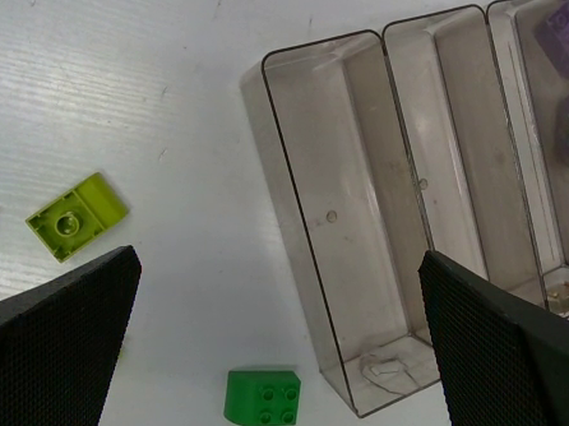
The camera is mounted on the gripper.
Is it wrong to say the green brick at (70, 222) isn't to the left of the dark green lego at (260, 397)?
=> Yes.
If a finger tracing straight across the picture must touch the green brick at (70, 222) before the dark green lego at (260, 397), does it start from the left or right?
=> Left.
